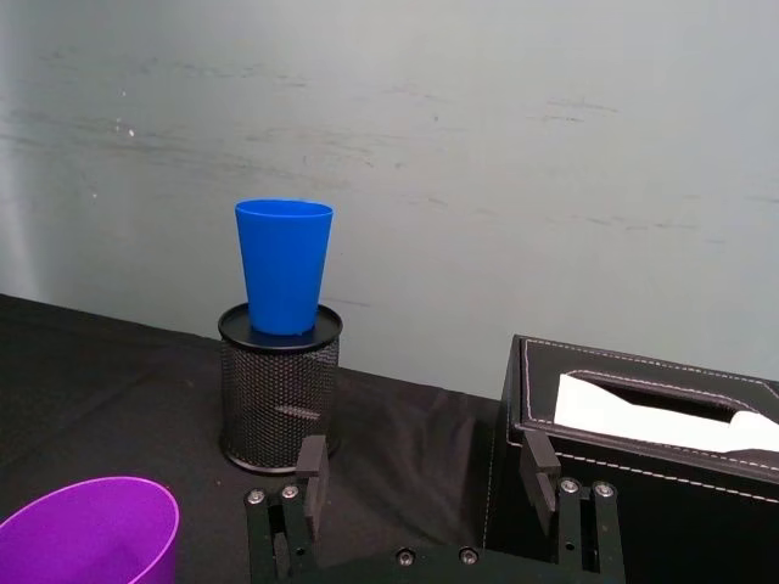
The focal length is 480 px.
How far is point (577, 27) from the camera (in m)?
0.594
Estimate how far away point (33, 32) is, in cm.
76.1
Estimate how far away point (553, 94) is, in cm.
62.3
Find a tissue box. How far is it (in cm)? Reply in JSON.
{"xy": [699, 510], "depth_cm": 22.8}
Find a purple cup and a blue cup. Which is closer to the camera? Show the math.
Purple cup: pixel (99, 529), depth: about 20.4 cm
Blue cup: pixel (282, 234), depth: about 28.5 cm
Depths: 20.4 < 28.5
Answer: purple cup
